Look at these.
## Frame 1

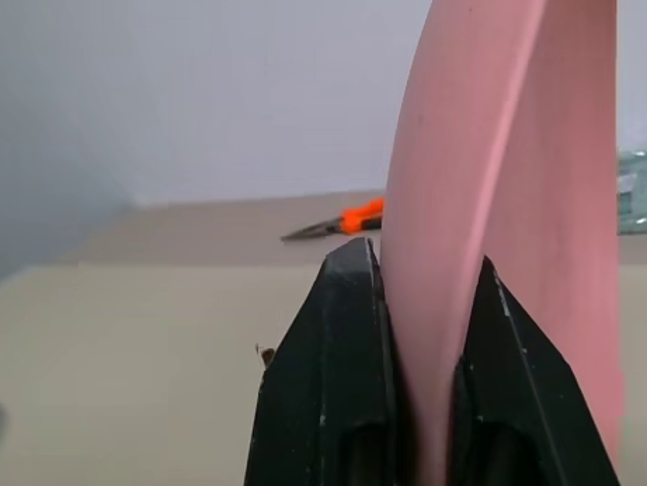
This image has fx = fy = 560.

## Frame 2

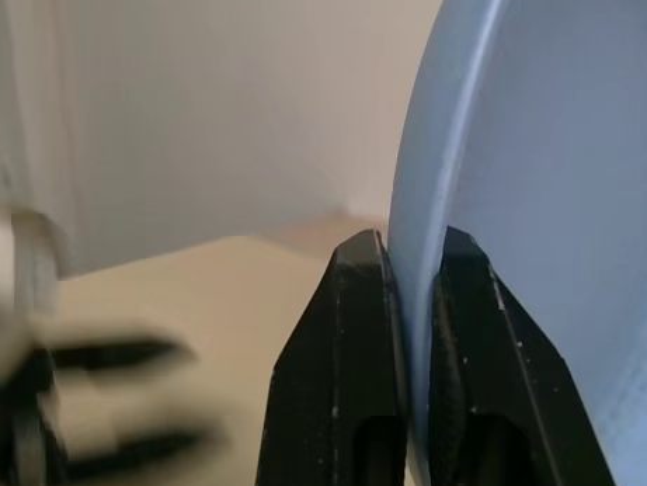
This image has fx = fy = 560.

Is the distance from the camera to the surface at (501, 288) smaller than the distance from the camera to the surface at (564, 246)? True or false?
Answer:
True
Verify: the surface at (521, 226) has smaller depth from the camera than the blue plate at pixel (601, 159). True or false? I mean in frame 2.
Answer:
True
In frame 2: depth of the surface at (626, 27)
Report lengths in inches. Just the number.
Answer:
5.5
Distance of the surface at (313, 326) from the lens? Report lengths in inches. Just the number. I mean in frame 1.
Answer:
2.7
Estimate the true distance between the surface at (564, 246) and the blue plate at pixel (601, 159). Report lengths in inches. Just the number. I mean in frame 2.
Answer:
1.1
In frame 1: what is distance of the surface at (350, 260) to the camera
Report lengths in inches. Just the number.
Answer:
3.1
